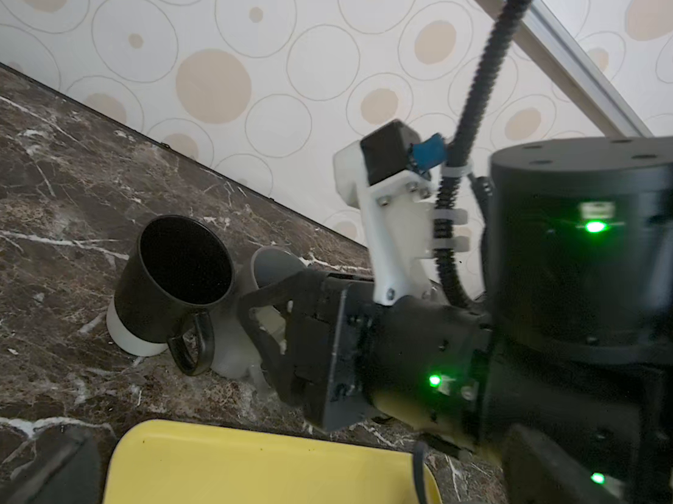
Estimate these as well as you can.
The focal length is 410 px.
### In the camera image, with column numbers increasing leftward, does the mug located at (179, 269) have a larger or smaller column number than the gripper?
(1) smaller
(2) larger
(2) larger

### Treating the image as a 2D array with row 0 at the bottom, is the mug located at (179, 269) in a higher-numbered row than the handle located at (195, 367)?
(1) yes
(2) no
(1) yes

### Where should a robot be, right or left of the mug located at (179, 269), to pull it away from the side edge of the picture it's nearest?
(1) left
(2) right
(2) right

### Using screen coordinates where y increases downward, is the dy needed to move a cursor from the mug located at (179, 269) to the handle located at (195, 367) positive or negative?
(1) positive
(2) negative
(1) positive

